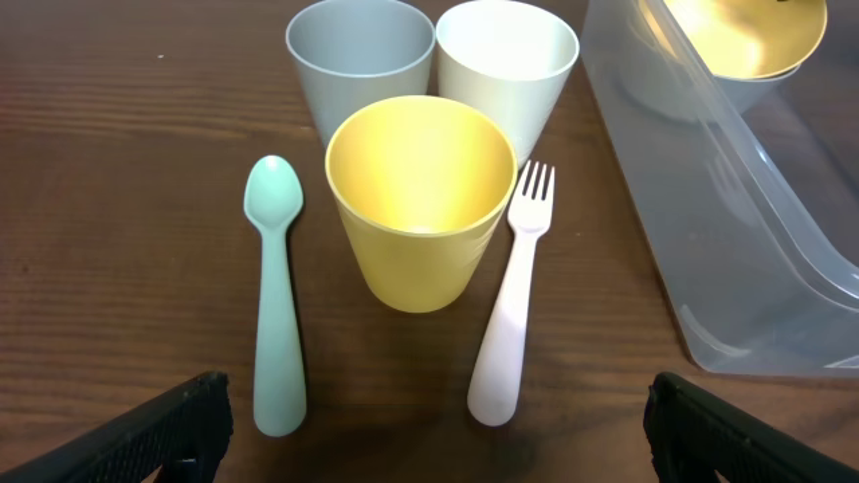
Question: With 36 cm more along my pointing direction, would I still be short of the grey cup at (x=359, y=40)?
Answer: No

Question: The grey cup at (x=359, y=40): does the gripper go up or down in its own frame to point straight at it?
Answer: To aim directly at the grey cup at (x=359, y=40), the end effector must shift, in its own frame, up.

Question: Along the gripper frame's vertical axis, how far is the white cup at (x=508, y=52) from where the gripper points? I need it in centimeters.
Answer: The gripper's vertical error to the white cup at (x=508, y=52), expressed in its own frame, is 6 cm up.

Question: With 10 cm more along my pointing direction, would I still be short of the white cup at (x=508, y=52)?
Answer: Yes

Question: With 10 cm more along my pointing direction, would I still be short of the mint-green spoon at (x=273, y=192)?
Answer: Yes

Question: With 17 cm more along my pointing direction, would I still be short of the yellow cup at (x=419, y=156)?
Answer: No

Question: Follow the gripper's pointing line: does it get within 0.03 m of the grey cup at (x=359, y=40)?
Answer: No

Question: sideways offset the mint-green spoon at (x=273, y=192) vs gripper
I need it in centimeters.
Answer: Roughly 9 cm left for the mint-green spoon at (x=273, y=192).

